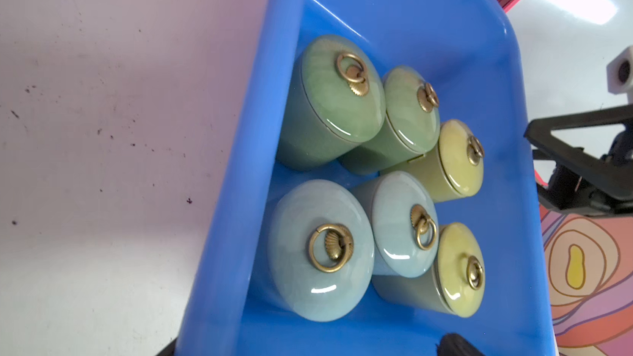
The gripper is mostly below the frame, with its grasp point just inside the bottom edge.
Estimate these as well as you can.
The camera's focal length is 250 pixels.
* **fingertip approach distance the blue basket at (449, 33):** 11 in
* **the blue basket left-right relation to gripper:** right
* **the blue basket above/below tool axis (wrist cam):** up by 5 in
